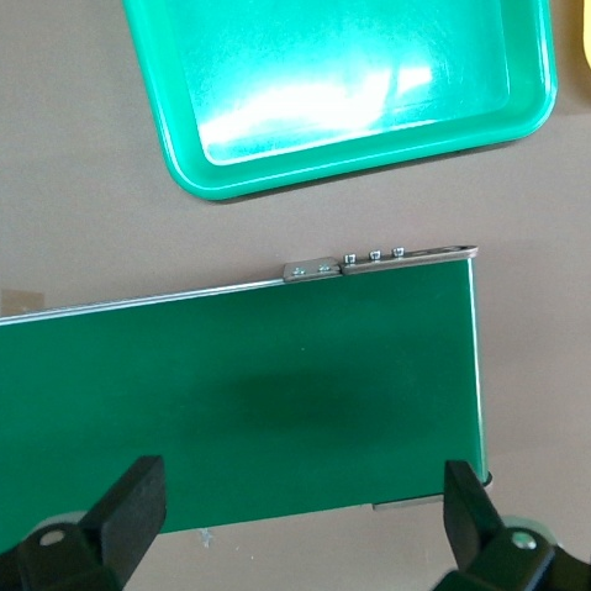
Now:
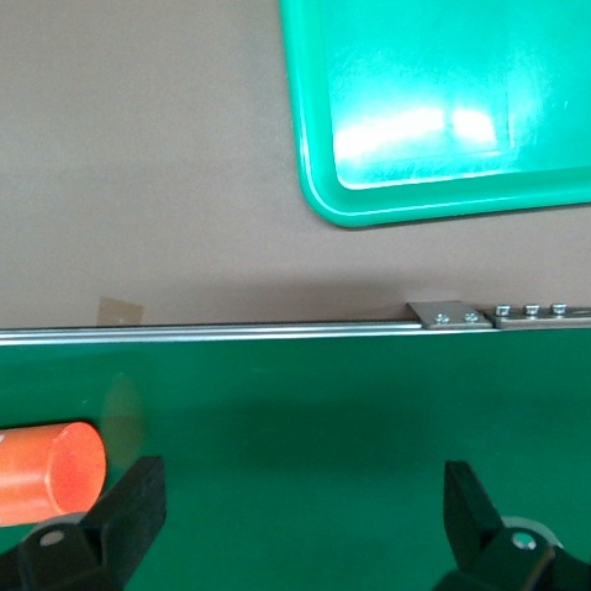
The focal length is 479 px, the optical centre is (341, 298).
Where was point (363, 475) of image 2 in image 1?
[247, 415]
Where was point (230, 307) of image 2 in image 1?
[125, 285]
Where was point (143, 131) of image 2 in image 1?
[17, 129]
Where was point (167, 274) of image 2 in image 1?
[61, 261]
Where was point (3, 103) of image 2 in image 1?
out of view
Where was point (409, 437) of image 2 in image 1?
[281, 377]
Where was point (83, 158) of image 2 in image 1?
out of view
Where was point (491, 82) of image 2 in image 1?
[332, 56]
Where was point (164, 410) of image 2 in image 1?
[61, 379]
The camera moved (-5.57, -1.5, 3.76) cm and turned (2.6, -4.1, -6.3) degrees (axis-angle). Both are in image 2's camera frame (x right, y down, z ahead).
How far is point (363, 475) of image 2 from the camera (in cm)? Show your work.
In image 1: (247, 415)
Lens distortion: small
With the camera's turn undone = (247, 415) rotated by (-2.6, 4.1, 6.3) degrees = (268, 427)
Parallax in x = 268 - 363 = -95 px
Pixels from centre = 268 - 341 = -73 px
Depth = (focal length * move right - pixels from centre * move ahead) / parallax = (479 * (-5.57) - (-73) * 3.76) / (-95) = (-2668.03 - (-274.48)) / (-95) = -2393.55 / (-95) = 25.2 cm
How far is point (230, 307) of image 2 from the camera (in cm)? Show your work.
In image 1: (125, 285)
Lens distortion: small
With the camera's turn undone = (125, 285) rotated by (-2.6, 4.1, 6.3) degrees = (167, 286)
Parallax in x = 167 - 230 = -63 px
Pixels from centre = 167 - 341 = -174 px
Depth = (focal length * move right - pixels from centre * move ahead) / parallax = (479 * (-5.57) - (-174) * 3.76) / (-63) = (-2668.03 - (-654.24)) / (-63) = -2013.79 / (-63) = 32.0 cm
